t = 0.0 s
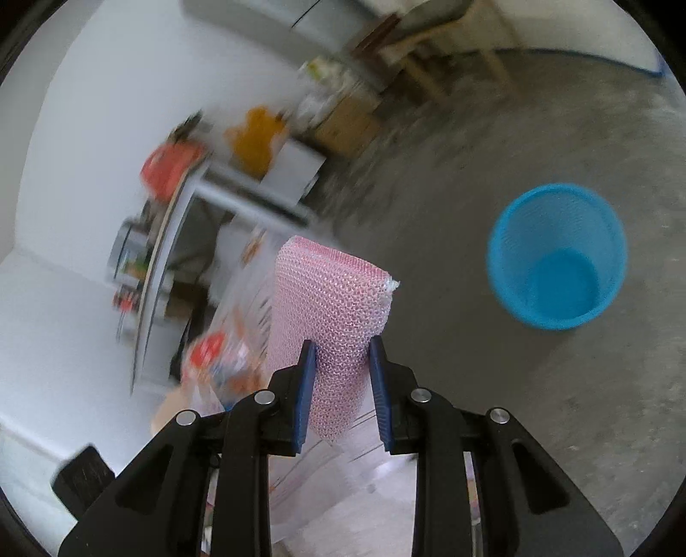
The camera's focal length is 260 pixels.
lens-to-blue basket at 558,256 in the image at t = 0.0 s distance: 443 millimetres
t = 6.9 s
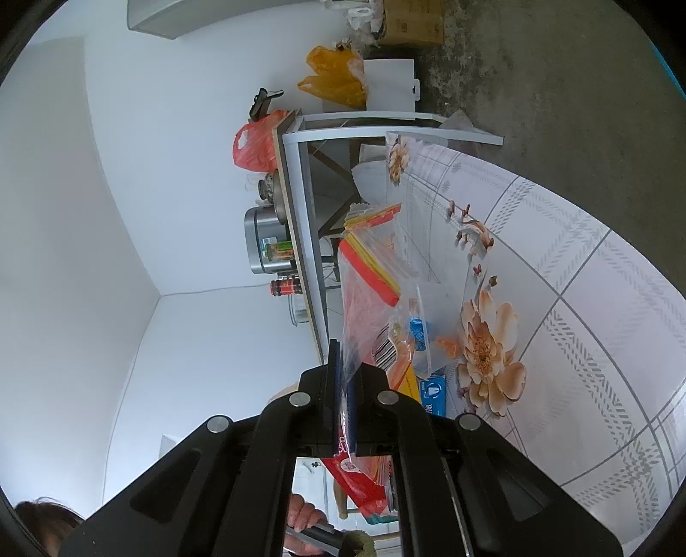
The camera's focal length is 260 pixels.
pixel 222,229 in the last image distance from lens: 2192 millimetres
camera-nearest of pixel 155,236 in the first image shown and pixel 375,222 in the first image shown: pixel 155,236 in the first image shown
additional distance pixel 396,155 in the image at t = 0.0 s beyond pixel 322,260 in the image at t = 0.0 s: 957 millimetres
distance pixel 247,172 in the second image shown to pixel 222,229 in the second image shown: 612 millimetres
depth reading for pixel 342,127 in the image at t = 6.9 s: 652 millimetres
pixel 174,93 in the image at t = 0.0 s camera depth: 1281 millimetres
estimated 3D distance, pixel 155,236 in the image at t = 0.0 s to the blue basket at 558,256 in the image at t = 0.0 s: 1160 millimetres
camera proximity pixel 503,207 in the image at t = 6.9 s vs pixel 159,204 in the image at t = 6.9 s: pixel 503,207 in the image at t = 6.9 s
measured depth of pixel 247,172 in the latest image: 1869 millimetres
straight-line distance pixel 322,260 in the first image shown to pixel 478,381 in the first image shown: 585 millimetres
